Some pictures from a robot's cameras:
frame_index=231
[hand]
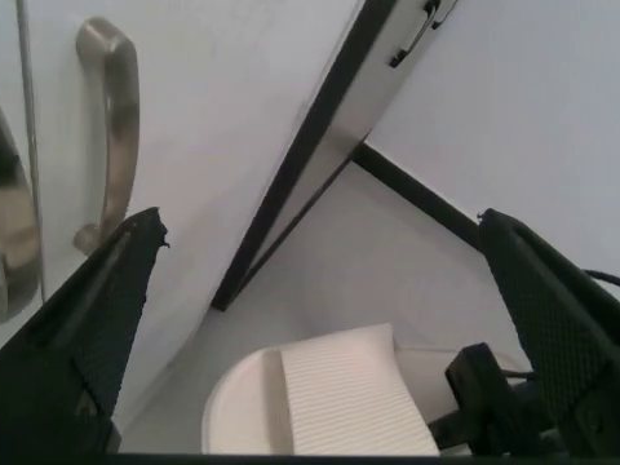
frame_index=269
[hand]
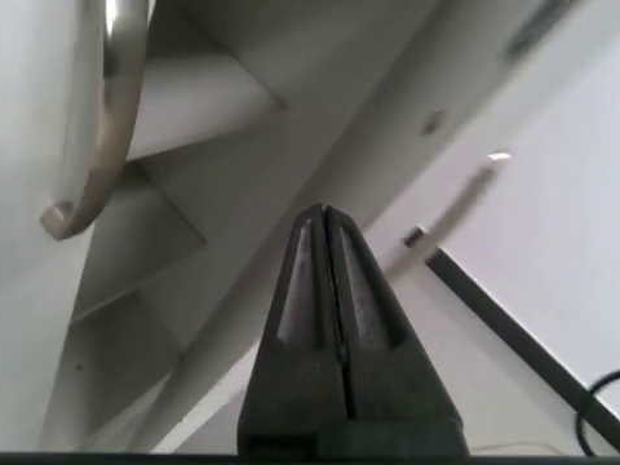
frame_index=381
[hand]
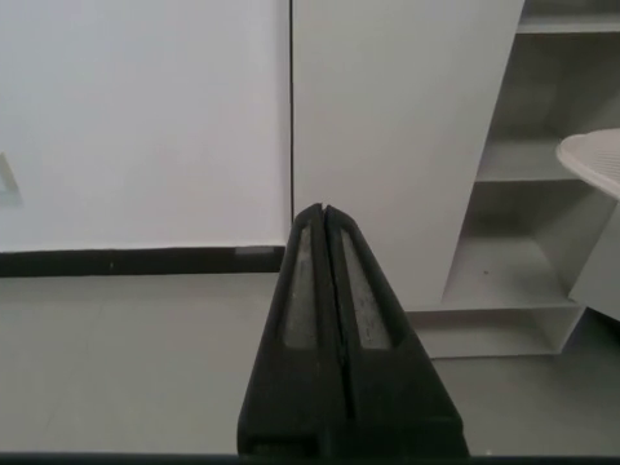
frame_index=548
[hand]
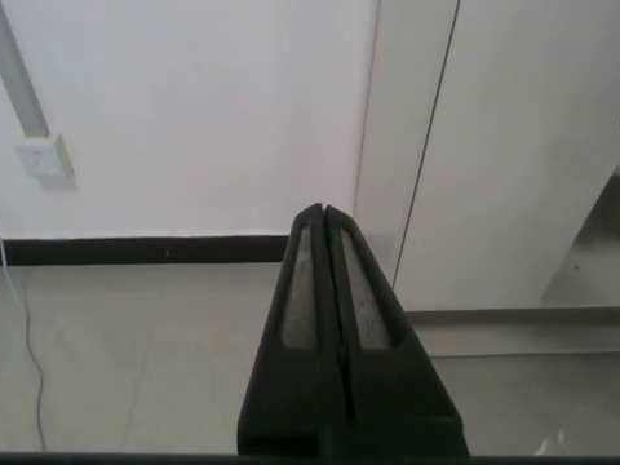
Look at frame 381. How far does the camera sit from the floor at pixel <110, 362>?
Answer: 65 centimetres.
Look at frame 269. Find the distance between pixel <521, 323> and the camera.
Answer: 110 centimetres.
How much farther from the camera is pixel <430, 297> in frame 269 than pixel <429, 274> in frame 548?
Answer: 60 centimetres.
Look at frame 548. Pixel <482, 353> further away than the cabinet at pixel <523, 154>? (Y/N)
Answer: Y.
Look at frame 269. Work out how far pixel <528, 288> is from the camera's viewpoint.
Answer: 105 centimetres.
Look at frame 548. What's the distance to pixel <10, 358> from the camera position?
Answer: 61 centimetres.
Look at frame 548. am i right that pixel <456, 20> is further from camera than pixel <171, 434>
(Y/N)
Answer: N.
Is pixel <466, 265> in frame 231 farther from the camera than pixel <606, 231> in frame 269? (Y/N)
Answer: Y.
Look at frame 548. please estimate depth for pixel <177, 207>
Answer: 70 centimetres.
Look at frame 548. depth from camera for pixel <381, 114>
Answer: 40 centimetres.
